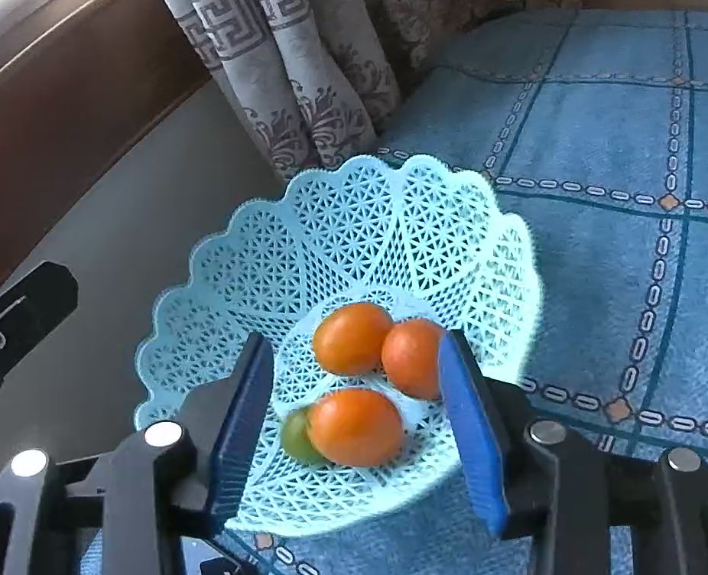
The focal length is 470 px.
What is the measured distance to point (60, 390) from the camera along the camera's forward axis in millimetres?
318

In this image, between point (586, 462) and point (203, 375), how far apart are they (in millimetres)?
237

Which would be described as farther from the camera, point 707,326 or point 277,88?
point 277,88

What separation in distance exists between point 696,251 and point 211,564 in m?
0.298

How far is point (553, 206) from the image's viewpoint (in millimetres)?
263

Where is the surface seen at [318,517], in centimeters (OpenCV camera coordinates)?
(-1.4, 9.3, 17.4)

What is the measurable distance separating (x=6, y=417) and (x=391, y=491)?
0.308 meters

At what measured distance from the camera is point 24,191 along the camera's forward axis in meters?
0.269

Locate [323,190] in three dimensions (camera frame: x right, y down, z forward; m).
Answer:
(-0.020, -0.060, 0.291)

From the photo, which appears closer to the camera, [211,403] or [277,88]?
[211,403]

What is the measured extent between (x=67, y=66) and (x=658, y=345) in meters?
0.403

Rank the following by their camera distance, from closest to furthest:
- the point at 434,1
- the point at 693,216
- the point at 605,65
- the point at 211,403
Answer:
the point at 211,403, the point at 693,216, the point at 605,65, the point at 434,1

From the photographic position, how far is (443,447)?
0.614 ft

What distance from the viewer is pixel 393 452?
0.205 m

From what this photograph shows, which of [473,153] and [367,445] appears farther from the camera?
[473,153]

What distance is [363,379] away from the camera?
0.246 m

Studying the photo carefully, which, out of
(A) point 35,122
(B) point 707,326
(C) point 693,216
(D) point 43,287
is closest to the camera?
(D) point 43,287

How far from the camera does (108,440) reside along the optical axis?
13.88 inches

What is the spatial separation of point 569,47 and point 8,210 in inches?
18.95

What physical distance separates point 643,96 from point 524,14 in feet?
0.786

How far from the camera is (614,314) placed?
20.9 cm

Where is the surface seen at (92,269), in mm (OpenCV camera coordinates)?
(-199, -8, 322)

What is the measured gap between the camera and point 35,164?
0.885 ft
